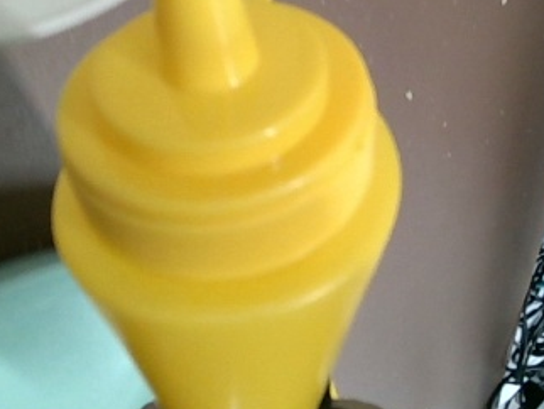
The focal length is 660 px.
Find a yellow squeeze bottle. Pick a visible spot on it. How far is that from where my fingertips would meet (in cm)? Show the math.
Where the fingertips would meet: at (277, 374), depth ~ 16.4 cm
Yellow squeeze bottle: at (232, 179), depth ~ 7.7 cm
Ahead = object depth - fingertip depth = 7.7 - 16.4 = -8.7 cm
Right of the fingertips ~ 0.1 cm
Down from the fingertips ~ -5.5 cm
Distance = sqrt(ahead**2 + right**2 + down**2) = sqrt((-8.7)**2 + 0.1**2 + (-5.5)**2) = 10.3 cm
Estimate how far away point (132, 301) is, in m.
0.081
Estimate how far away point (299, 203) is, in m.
0.080
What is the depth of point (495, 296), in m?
0.738
